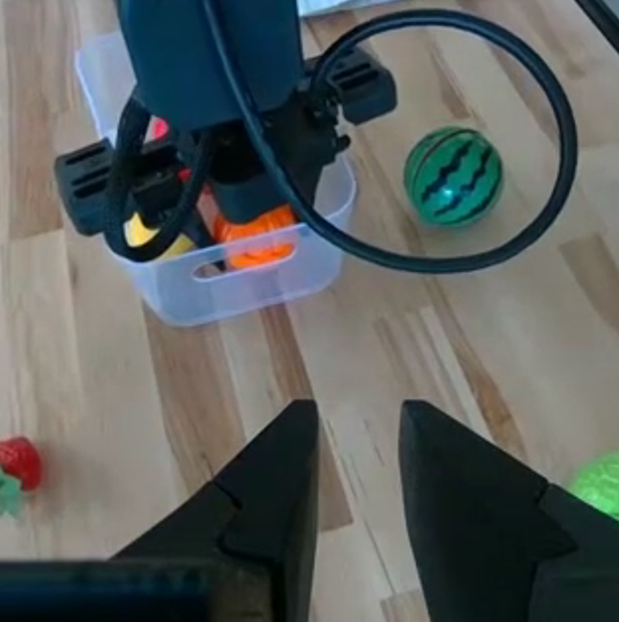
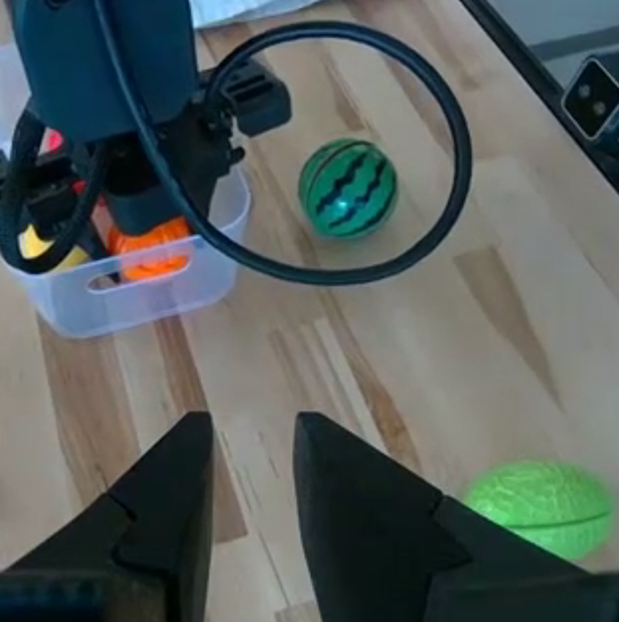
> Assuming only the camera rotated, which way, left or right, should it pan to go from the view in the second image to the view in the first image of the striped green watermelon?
Left.
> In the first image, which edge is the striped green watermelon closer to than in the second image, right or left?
Right.
